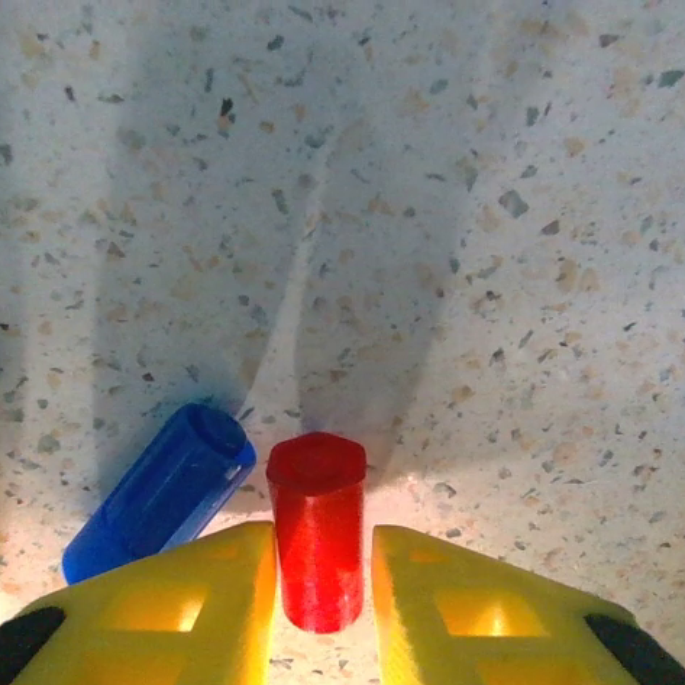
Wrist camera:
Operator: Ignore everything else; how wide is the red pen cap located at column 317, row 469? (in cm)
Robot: 1.3 centimetres
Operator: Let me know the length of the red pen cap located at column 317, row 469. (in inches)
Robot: 1.3 inches
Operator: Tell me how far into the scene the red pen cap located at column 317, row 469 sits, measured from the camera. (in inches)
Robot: 3.4 inches
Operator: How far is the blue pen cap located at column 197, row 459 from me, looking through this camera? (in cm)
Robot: 8.3 centimetres
